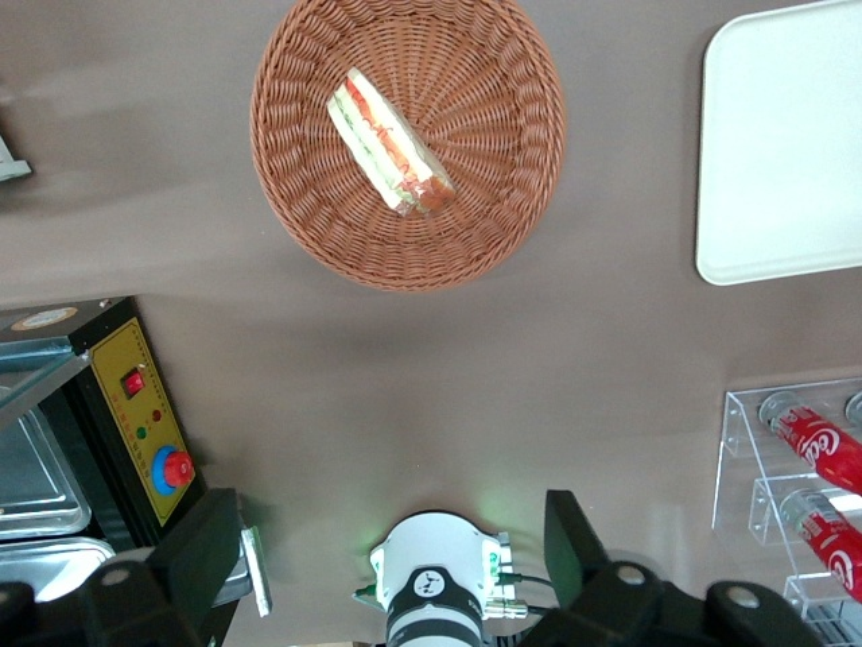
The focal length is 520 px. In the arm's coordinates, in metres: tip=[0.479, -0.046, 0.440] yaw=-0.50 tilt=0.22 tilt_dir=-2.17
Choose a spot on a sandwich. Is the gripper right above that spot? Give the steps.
Sandwich: pixel (388, 143)
Going straight down, the gripper lands at: (429, 229)
Offset right in the picture ≈ -0.032 m
Offset up in the picture ≈ 0.091 m
Picture right, in the arm's axes = (cos(yaw), sin(yaw)) = (cos(-0.50), sin(-0.50)) = (0.878, -0.479)
Picture up, in the arm's axes = (-sin(yaw), cos(yaw)) = (0.479, 0.878)
Move = offset right * picture right + offset up * picture up = -0.032 * (0.878, -0.479) + 0.091 * (0.479, 0.878) = (0.015, 0.095) m
Target = tip + move = (0.479, -0.046) + (0.015, 0.095) = (0.494, 0.049) m
Length of the move = sqrt(0.015^2 + 0.095^2) = 0.096 m
Lined up (within 0.02 m)? 0.096 >= 0.02, so no
